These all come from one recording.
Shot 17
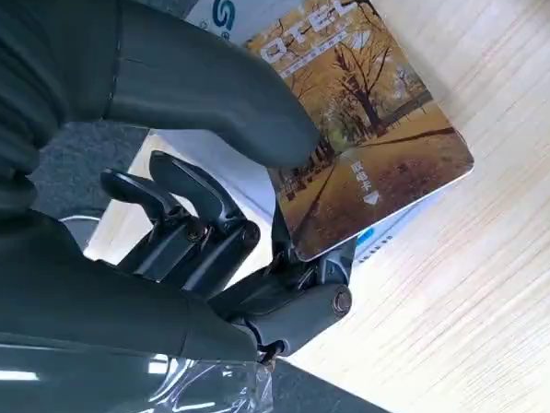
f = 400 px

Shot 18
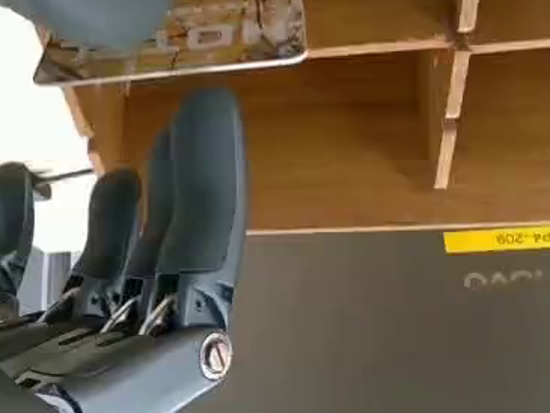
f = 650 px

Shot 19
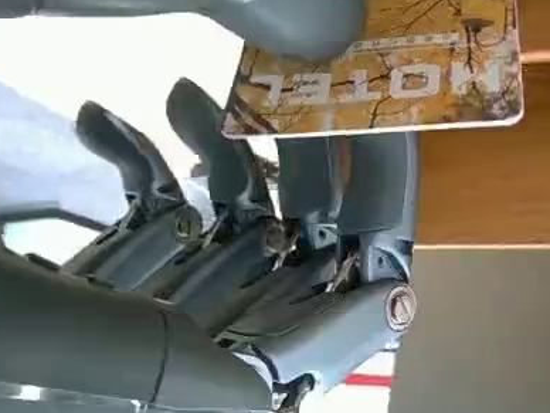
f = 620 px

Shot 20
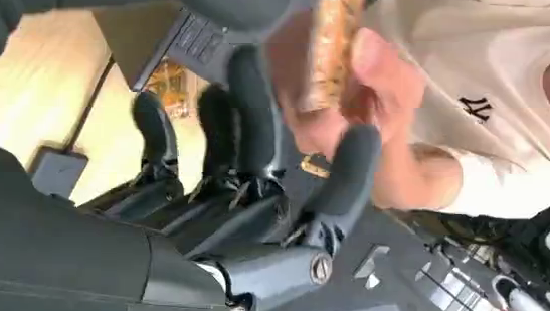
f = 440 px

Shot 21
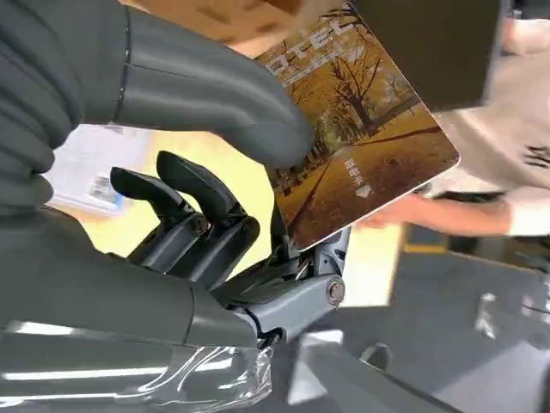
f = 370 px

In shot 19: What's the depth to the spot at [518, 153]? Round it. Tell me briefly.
It's about 18 centimetres away.
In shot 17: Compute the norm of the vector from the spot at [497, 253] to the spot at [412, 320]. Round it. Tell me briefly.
The distance is about 7 centimetres.
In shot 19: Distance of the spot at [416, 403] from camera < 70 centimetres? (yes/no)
yes
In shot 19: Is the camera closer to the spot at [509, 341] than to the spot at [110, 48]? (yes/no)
yes
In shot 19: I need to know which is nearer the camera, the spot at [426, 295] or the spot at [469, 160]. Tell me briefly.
Going with the spot at [469, 160].
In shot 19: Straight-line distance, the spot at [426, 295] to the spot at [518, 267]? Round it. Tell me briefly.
They're about 5 centimetres apart.
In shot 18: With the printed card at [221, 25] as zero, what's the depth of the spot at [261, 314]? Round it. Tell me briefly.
Just about 20 centimetres.
